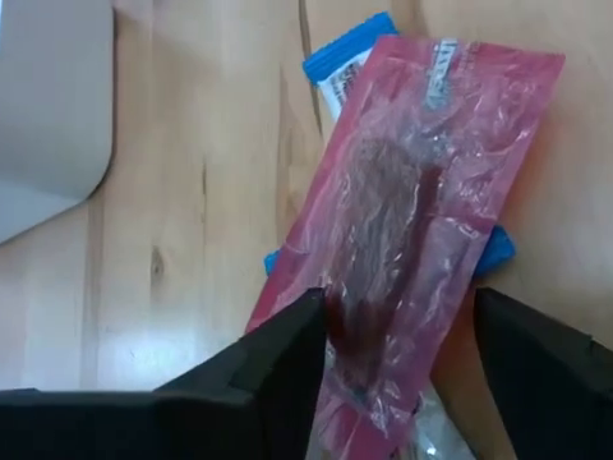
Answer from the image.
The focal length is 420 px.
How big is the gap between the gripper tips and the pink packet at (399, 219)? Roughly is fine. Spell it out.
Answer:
Twenty-three millimetres
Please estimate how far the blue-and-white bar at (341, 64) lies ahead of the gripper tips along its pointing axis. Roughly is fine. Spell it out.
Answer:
Fifty-two millimetres
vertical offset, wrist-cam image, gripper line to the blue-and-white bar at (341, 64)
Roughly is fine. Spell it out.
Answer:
Up sixty-one millimetres
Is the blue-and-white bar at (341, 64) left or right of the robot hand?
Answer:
Left
